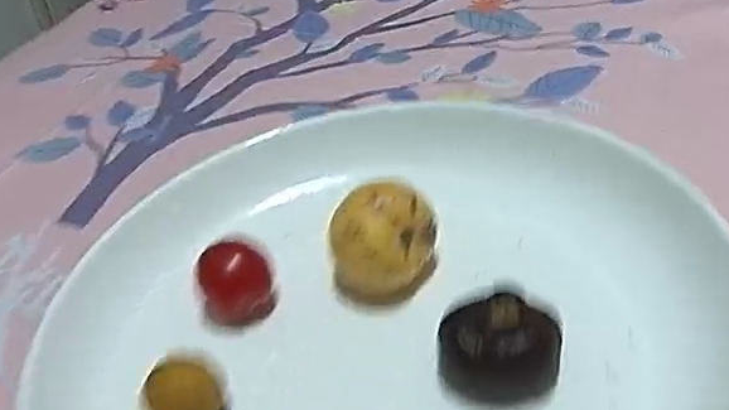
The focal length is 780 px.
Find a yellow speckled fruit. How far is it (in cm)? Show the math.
Position in the image: (384, 235)
Opposite edges: (382, 179), (382, 307)
Apparent span = 307 - 179 = 128 px
True span: about 4.8 cm
Depth = focal length * true span / apparent span = 780 * 4.8 / 128 = 29.2 cm
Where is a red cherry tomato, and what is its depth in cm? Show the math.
Position in the image: (232, 279)
Opposite edges: (221, 241), (250, 323)
Apparent span = sqrt((250 - 221)^2 + (323 - 241)^2) = 87 px
True span: about 3.3 cm
Depth = focal length * true span / apparent span = 780 * 3.3 / 87 = 29.6 cm
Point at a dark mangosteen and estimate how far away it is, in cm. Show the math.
Position in the image: (497, 348)
Opposite edges: (438, 349), (560, 349)
Apparent span = 560 - 438 = 122 px
True span: about 4.0 cm
Depth = focal length * true span / apparent span = 780 * 4.0 / 122 = 25.6 cm
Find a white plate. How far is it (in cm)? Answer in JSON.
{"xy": [627, 289], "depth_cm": 28.4}
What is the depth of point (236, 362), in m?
0.28
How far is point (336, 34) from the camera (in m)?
0.51
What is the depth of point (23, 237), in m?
0.37
